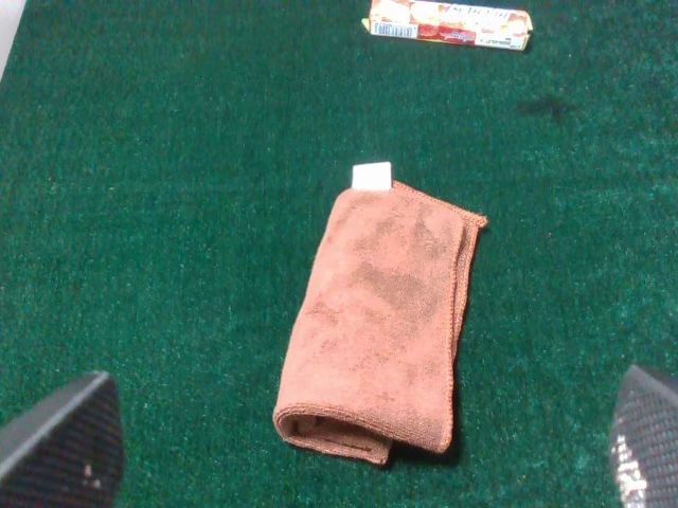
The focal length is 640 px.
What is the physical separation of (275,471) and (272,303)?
104 millimetres

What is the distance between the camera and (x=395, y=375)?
1.159 ft

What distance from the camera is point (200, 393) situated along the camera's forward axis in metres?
0.38

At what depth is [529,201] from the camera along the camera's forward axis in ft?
1.48

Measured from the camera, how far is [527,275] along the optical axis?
1.377 ft

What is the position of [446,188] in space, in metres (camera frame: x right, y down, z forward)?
(0.077, -0.044, 0.457)

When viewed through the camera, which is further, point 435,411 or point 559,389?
point 559,389

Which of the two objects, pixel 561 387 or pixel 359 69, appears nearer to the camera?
pixel 561 387

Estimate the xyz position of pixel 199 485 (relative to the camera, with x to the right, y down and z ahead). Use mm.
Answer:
(-75, 127, 353)

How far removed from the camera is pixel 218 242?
43.6 cm

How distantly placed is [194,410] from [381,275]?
5.30 inches

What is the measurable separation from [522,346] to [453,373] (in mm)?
46

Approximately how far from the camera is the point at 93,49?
0.54 m

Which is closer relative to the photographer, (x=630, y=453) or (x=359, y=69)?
(x=630, y=453)

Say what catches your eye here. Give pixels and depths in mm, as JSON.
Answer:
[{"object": "folded orange-brown cloth", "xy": [384, 327], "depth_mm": 371}, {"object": "long white-and-red carton", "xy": [449, 23], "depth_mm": 523}]

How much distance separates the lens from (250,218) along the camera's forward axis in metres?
0.45

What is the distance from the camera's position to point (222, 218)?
0.45 metres

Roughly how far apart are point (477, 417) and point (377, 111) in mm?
244
